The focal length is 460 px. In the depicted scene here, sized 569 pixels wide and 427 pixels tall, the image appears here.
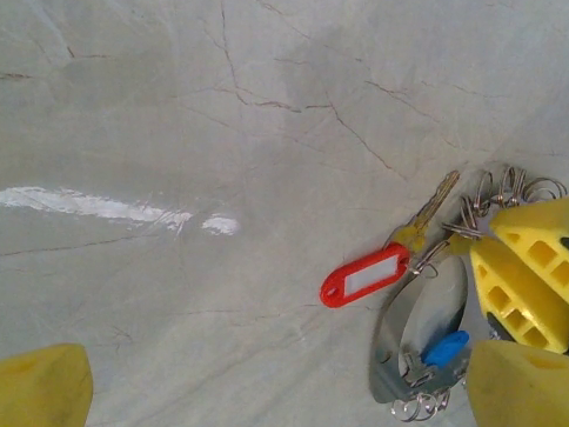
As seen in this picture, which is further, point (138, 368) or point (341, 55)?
point (138, 368)

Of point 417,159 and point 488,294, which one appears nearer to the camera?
point 417,159

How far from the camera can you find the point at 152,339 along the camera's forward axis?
6.53 inches

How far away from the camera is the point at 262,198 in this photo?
0.522 feet

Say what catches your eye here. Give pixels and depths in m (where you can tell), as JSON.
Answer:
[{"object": "keyring", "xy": [399, 331]}, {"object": "blue-headed key", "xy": [446, 349], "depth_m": 0.297}, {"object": "bare table", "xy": [199, 48], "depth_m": 0.120}]

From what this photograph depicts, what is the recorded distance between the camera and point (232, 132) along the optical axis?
0.14 meters

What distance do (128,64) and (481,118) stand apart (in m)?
0.15

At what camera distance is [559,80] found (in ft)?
0.72

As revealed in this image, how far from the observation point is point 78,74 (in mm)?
108

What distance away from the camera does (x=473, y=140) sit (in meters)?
0.21

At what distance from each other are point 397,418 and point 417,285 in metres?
0.14

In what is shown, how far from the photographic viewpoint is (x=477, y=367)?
9.2cm

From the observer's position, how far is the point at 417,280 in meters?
0.25

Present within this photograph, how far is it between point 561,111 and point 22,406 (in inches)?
10.21

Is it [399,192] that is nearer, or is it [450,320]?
[399,192]

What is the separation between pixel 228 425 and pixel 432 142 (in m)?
0.16

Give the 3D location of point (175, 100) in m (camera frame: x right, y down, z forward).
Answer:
(-0.030, -0.031, 0.124)

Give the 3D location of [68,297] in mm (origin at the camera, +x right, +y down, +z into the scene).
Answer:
(-65, 25, 138)
